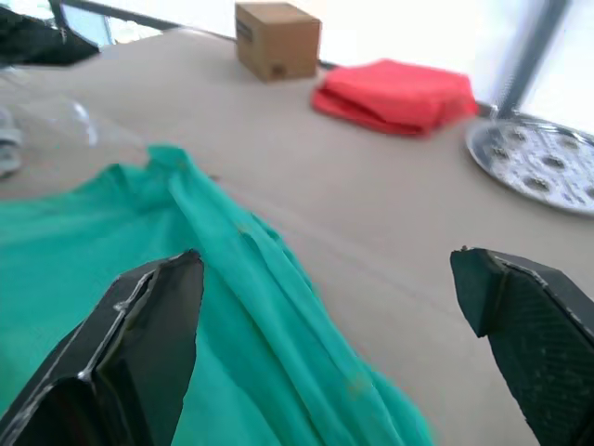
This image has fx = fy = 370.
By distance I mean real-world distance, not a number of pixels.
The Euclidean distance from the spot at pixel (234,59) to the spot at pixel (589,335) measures 73.0cm.
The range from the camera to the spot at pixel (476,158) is 45.2cm.
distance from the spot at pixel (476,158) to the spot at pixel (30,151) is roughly 53.3cm
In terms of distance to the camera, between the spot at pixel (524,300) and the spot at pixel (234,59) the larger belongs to the spot at pixel (234,59).
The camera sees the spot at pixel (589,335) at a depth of 5.8cm.
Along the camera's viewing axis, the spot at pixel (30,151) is 41.1cm out.
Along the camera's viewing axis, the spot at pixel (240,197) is 36.9cm out.
